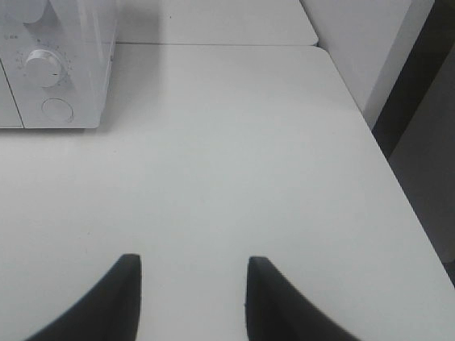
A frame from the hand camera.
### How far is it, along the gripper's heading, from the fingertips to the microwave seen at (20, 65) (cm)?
Roughly 36.1 cm.

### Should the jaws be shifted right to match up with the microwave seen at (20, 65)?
no

